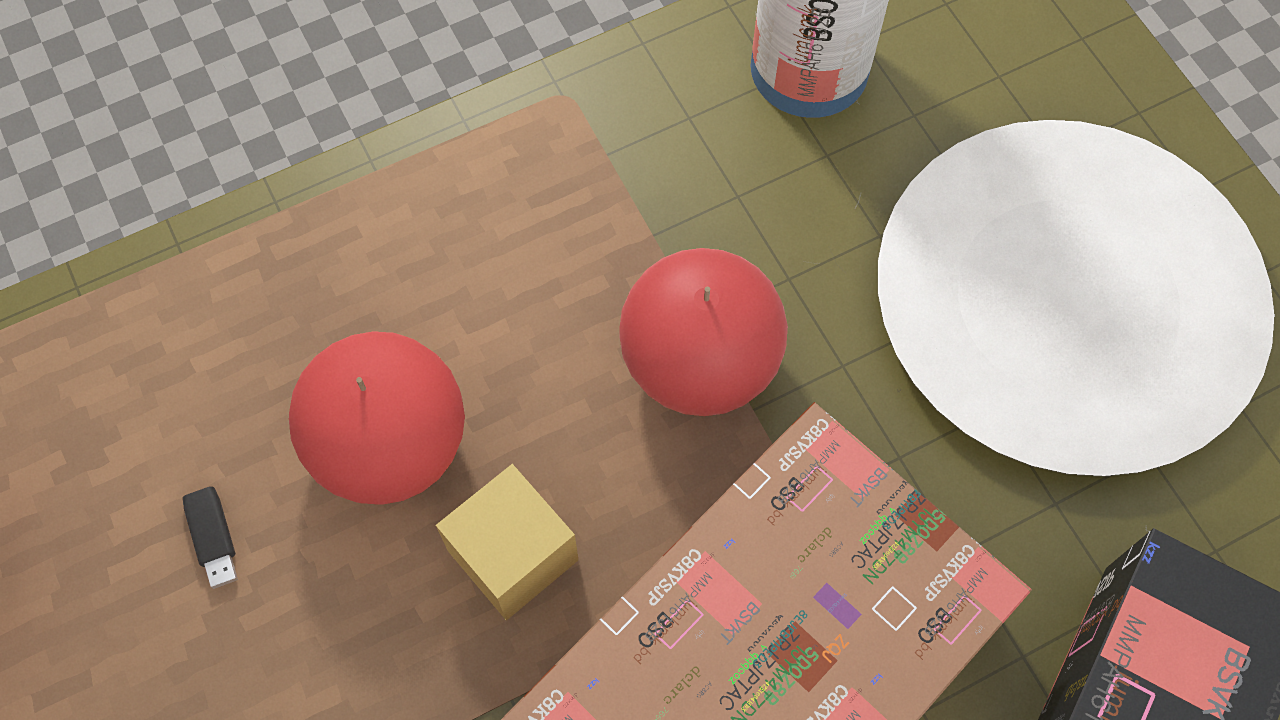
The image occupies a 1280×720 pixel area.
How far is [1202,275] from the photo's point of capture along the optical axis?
2.346 feet

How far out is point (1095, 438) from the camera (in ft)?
2.23

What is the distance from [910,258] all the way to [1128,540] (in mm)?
172

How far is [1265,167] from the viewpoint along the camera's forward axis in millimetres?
1839

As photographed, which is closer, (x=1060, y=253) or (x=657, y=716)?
(x=657, y=716)

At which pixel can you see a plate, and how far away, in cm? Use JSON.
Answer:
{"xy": [1075, 297], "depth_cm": 71.6}

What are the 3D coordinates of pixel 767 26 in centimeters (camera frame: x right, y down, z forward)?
(6.4, -16.8, 71.5)

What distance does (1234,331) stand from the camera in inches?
27.56

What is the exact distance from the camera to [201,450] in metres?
0.69

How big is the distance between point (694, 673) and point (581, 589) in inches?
3.49

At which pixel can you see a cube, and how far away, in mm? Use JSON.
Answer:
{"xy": [509, 541], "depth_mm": 624}

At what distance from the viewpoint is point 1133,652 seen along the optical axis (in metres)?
0.58

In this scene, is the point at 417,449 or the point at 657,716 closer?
the point at 657,716

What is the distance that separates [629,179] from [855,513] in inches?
9.05

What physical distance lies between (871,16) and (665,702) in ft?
1.12

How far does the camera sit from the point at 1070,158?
739 mm

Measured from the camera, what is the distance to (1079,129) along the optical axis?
74.3cm

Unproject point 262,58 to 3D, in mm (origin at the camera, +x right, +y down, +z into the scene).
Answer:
(-507, -405, 1905)

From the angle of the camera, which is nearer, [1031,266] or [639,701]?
[639,701]
